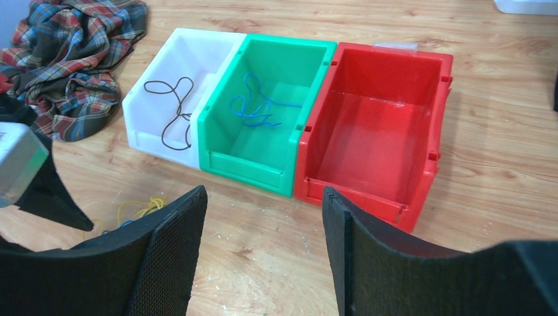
<question>Is the green bin at x=251, y=168 on the gripper's right or left side? Reply in plain English.</question>
<answer>Left, as far as I can tell.</answer>
<question>How far does the arm still need to advance before the fingertips are even with the green bin at x=251, y=168? Reply in plain English.</question>
<answer>111 millimetres along the approach axis.</answer>
<question>How far does the hand need to go straight ahead to be even with the white bin at x=204, y=37? Reply in plain English.</question>
<answer>Close to 298 millimetres.</answer>
<question>How far left or right should I steer the arm to line up with the white bin at x=204, y=37? Reply in plain English.</question>
<answer>96 millimetres to the left.</answer>
